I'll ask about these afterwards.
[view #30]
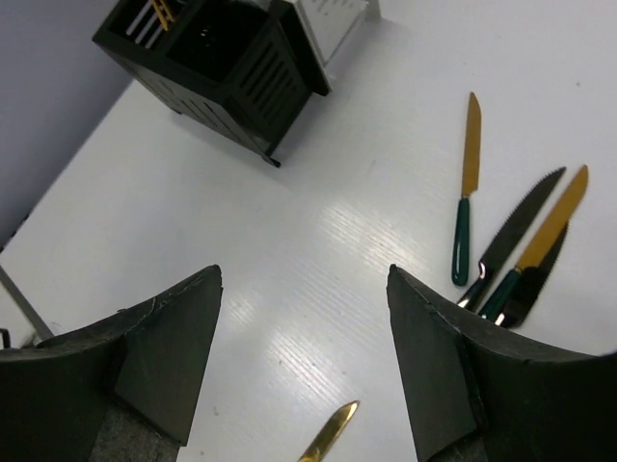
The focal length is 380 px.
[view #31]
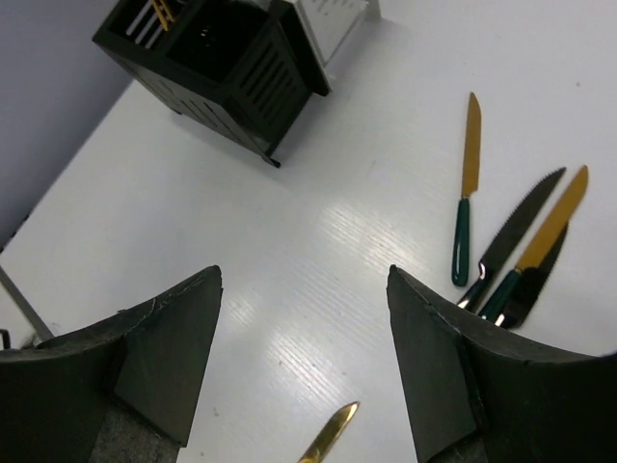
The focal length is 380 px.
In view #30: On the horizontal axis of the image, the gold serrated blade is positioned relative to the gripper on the right.
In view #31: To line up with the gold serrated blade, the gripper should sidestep right.
